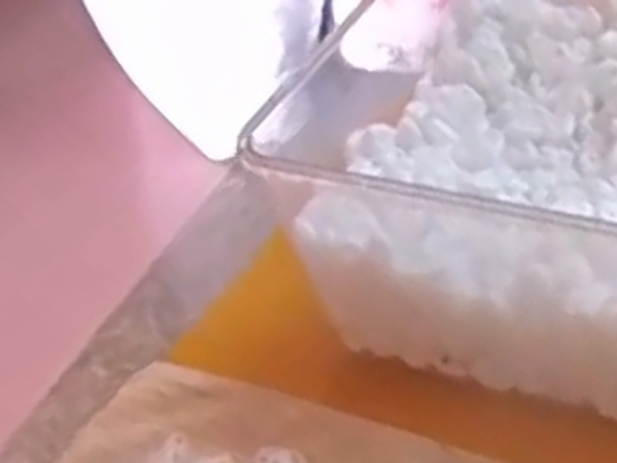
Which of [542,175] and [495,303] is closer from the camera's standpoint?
[495,303]

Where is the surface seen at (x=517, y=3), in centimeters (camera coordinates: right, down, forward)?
(12.1, -13.1, 70.9)

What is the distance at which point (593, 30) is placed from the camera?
678mm

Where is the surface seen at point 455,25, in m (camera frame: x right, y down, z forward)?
(0.087, -0.121, 0.720)

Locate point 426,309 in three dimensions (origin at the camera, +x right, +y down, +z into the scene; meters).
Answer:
(0.055, 0.037, 0.568)

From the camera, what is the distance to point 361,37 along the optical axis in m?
1.715

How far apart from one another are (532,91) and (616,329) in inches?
7.77

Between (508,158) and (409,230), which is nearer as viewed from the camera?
(409,230)

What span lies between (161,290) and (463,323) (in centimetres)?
95.9

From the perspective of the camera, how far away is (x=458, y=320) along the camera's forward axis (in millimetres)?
569

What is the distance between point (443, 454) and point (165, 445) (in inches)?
5.39

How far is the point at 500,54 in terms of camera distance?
0.699m

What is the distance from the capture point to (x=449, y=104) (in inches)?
26.45

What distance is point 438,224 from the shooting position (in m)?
0.568

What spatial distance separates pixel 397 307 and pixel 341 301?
27 mm

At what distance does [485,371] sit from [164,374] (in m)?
0.171

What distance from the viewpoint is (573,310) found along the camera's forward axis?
52.1 cm

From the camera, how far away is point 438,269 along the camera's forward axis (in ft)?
1.832

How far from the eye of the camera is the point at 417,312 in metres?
0.571

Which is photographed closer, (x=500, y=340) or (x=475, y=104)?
(x=500, y=340)
